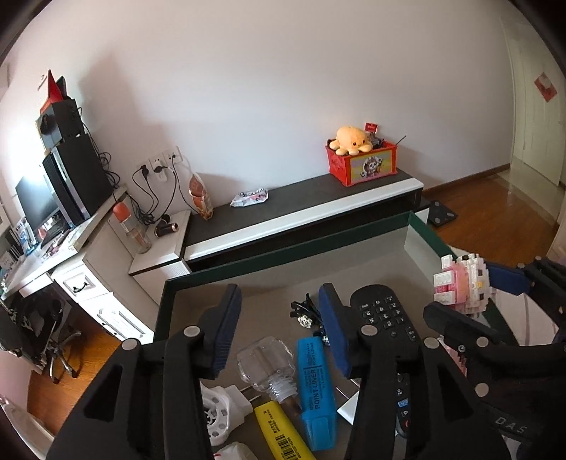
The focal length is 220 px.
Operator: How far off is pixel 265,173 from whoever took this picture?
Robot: It's roughly 109.9 centimetres from the lens.
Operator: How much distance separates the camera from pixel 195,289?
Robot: It's about 21.5 centimetres away.
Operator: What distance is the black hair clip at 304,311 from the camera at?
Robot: Estimated at 19.3 centimetres.
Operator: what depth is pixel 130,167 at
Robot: The depth is 90.8 centimetres.
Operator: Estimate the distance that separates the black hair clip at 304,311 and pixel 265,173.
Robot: Around 98.7 centimetres.
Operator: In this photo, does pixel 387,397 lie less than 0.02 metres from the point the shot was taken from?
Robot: no
